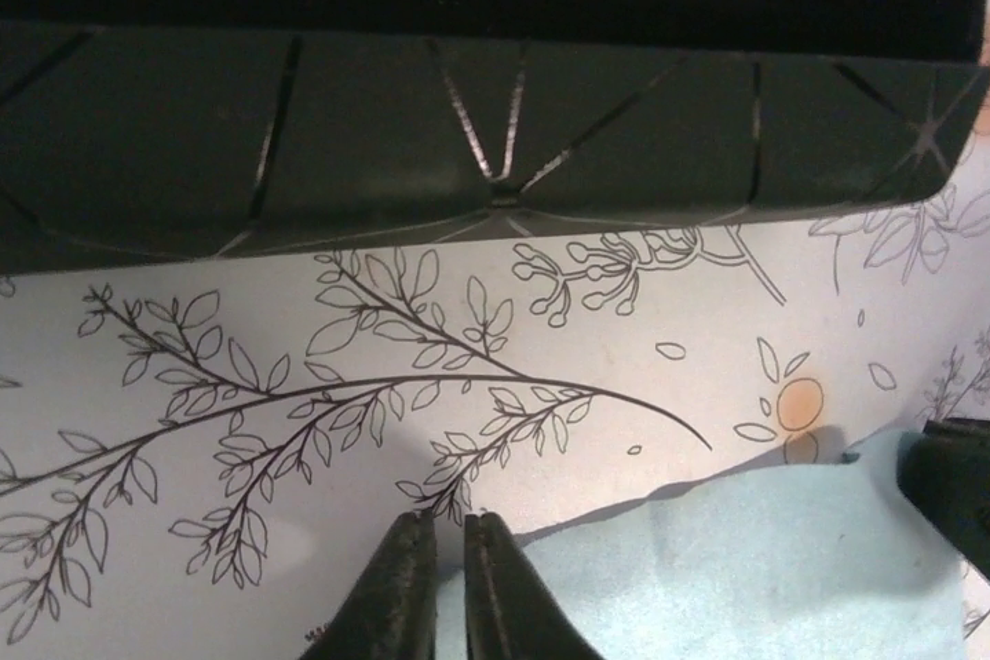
* **fingers to the light-blue cloth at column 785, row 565 forward along the tool axis:** 2.1 cm
* **the light-blue cloth left-right offset from the fingertips:** right: 7.1 cm
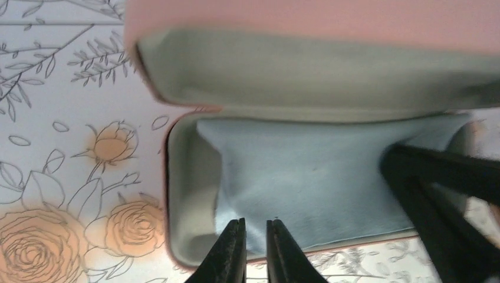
* **fingers to the light-blue cloth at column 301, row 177 forward along the tool axis:** 3.6 cm
* **the light-blue cloth left-right offset from the fingertips:** right: 2.2 cm
